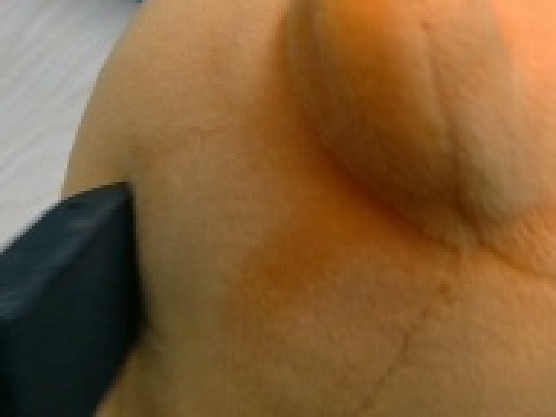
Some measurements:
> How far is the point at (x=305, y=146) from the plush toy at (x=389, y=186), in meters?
0.011 meters
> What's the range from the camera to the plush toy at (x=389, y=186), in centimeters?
It's roughly 6.4 centimeters from the lens.
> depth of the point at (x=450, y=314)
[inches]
That's 2.5 inches.
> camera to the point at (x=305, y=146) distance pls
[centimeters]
It's about 6.9 centimeters away.
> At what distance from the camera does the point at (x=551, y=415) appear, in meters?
Estimated at 0.066 meters.
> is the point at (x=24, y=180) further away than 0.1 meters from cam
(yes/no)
yes
